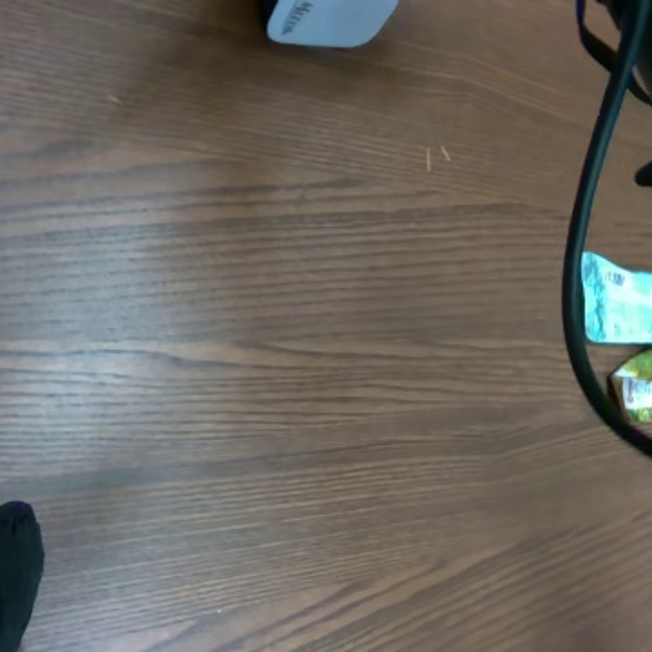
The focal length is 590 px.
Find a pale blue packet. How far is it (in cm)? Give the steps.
Pixel: (638, 314)
Edge pixels: (635, 344), (638, 271)
Apparent size = √((638 − 635)² + (344 − 271)²) = 73 px
Real size ≈ 6.7 cm
Distance from the camera = focal length × real size / apparent size = 590 × 6.7 / 73 = 54.2 cm
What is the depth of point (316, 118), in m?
0.420
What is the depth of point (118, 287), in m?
0.342
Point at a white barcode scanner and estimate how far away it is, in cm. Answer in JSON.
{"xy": [341, 28], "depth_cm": 40.9}
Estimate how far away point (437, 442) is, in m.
0.441
